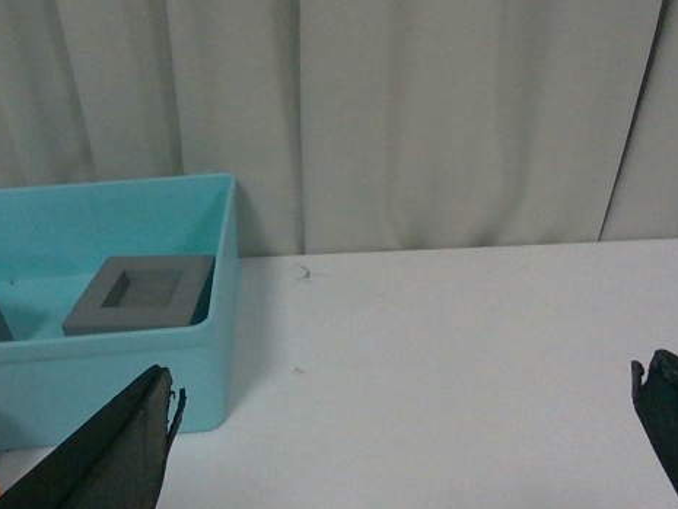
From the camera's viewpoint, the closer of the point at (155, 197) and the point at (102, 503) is the point at (102, 503).
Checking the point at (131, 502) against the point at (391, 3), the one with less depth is the point at (131, 502).
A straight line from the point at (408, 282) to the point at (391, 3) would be 257 mm long.
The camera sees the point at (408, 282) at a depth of 575 mm.
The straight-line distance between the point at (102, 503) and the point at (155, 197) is 511 mm.
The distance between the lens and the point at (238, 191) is 577 mm.
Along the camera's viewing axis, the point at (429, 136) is 552 mm out.
